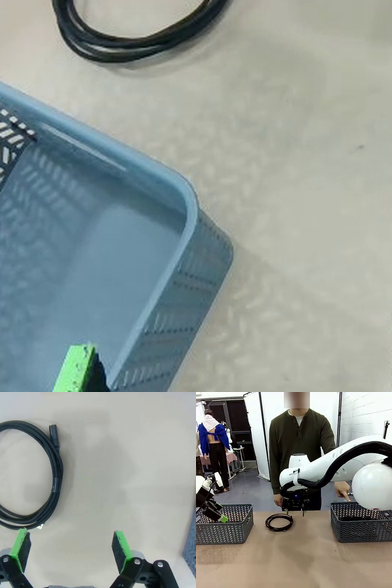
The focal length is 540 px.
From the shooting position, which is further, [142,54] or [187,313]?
[142,54]

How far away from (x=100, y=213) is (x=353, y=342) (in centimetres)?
20.8

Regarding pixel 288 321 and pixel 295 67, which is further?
pixel 295 67

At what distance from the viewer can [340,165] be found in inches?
14.44

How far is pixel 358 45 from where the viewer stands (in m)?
0.381

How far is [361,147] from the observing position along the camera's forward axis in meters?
0.365

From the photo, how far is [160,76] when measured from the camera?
424 mm

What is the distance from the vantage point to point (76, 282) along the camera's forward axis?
1.335 ft

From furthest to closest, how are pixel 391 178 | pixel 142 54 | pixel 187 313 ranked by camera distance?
1. pixel 142 54
2. pixel 391 178
3. pixel 187 313

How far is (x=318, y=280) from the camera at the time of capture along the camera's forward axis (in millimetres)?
355

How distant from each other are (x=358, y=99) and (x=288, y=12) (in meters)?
0.092

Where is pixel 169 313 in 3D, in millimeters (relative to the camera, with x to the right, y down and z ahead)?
(-15, 64, 293)

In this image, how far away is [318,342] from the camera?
34.7 centimetres

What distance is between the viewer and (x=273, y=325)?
0.358 m

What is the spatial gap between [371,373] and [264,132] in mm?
185

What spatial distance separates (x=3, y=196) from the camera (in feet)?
1.445

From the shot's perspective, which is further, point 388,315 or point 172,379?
point 172,379

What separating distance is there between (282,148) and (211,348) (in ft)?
0.488

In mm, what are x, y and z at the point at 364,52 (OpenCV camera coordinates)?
(124, -106, 378)

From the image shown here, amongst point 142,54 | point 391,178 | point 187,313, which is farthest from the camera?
point 142,54

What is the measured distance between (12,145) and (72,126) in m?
0.161

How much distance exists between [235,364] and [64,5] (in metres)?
0.333

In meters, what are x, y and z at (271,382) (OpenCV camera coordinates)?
(0.049, 0.126, 0.349)
